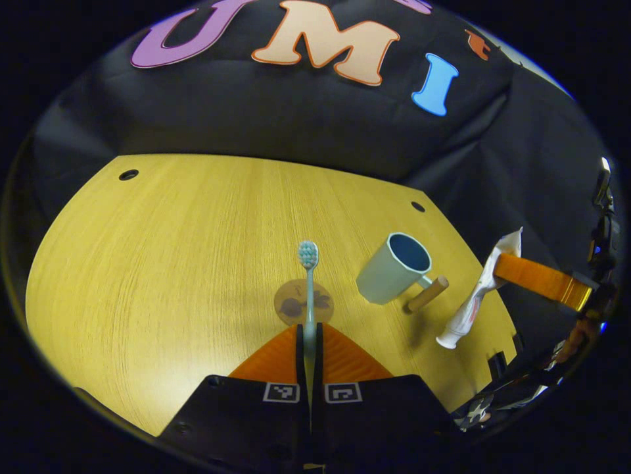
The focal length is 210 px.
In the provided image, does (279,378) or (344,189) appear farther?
(344,189)

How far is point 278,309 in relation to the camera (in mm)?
244

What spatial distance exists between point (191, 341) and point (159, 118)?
578 mm

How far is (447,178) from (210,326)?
0.869m

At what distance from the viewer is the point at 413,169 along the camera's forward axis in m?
0.657

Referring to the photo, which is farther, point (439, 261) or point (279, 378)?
point (439, 261)

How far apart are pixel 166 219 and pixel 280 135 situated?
393mm

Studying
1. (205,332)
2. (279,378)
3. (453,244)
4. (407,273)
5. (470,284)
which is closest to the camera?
(279,378)

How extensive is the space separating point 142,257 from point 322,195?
0.392m

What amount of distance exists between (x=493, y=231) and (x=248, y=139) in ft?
3.019

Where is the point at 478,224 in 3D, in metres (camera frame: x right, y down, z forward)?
(0.655, -0.062, 0.662)

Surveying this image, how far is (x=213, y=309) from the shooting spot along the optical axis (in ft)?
0.710

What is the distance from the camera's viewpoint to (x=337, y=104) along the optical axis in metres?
0.459

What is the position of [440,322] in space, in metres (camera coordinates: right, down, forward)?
(0.222, 0.171, 0.297)

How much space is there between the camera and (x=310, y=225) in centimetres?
38.6

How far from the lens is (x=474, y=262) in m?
0.487

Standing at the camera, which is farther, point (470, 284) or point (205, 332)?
point (470, 284)

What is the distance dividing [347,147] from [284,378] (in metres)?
0.634

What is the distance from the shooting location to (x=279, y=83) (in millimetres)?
388

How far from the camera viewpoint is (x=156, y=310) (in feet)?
0.604

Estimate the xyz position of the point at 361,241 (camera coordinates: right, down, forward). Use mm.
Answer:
(88, 11, 394)

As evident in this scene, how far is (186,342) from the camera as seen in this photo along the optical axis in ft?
0.568

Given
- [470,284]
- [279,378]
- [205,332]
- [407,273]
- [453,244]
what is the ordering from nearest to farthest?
[279,378] < [205,332] < [407,273] < [470,284] < [453,244]
